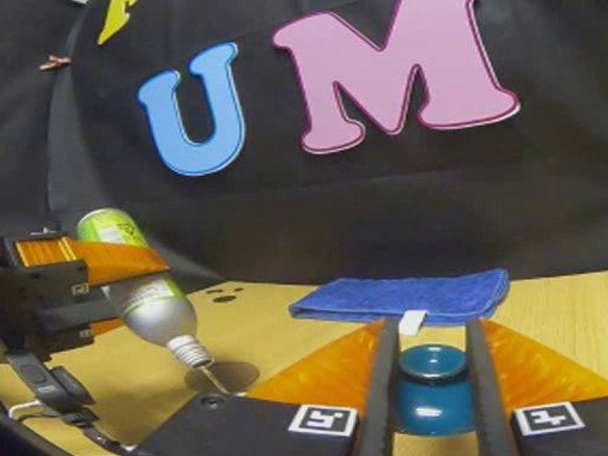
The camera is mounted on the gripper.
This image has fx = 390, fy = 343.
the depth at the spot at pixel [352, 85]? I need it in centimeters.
58.1 cm
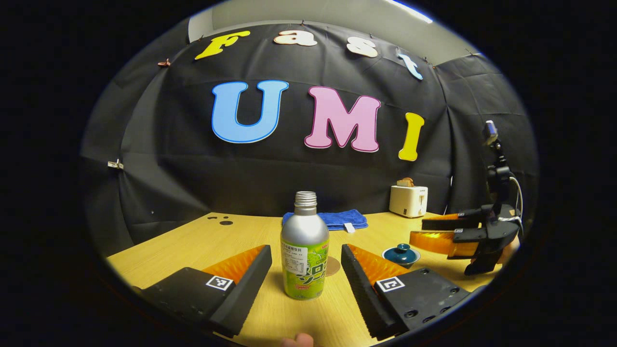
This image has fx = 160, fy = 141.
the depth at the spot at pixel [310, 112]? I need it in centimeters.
58.3 cm
